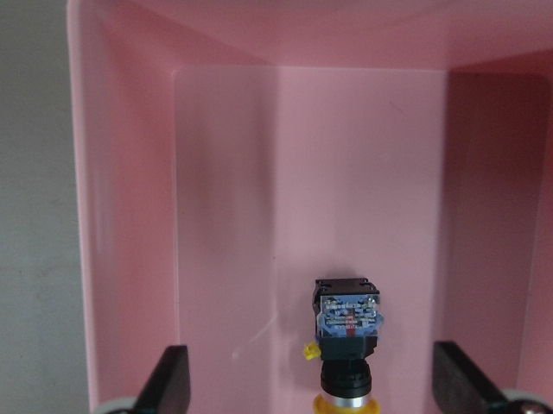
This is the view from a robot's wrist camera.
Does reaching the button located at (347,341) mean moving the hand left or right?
Right.
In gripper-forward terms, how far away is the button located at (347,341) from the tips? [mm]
51 mm.
